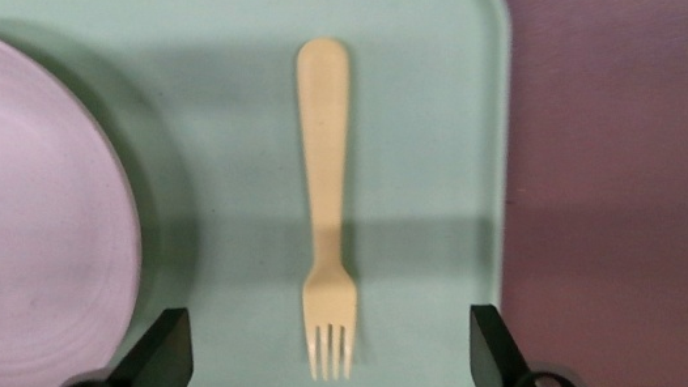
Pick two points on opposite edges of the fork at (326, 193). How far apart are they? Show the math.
True size: about 16.8 cm
Edge pixels: (322, 38), (331, 378)
Size in the image = sqrt((331 - 322)^2 + (378 - 38)^2) = 340 px
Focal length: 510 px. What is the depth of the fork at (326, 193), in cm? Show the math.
Depth = focal length * true size / size in the image = 510 * 16.8 / 340 = 25.2 cm
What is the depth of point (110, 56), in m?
0.233
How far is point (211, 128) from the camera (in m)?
0.235
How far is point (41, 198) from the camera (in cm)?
24.9
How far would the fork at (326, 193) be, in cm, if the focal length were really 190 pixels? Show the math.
Depth = focal length * true size / size in the image = 190 * 16.8 / 340 = 9.4 cm
